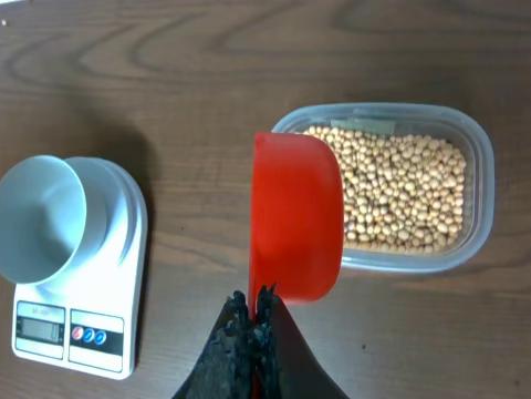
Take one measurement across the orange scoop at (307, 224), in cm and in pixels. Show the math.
Actual size ≈ 2.9 cm
Edge pixels: (251, 223), (342, 226)
Apparent size = sqrt((342 - 251)^2 + (226 - 223)^2) = 91 px
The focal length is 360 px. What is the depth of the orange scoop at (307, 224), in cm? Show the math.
Depth = focal length * actual size / apparent size = 360 * 2.9 / 91 = 11.5 cm
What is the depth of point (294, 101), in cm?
36.2
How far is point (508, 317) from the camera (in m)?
0.280
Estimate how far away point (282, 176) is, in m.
0.112
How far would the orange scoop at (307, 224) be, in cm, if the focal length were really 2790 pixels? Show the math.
Depth = focal length * actual size / apparent size = 2790 * 2.9 / 91 = 88.9 cm
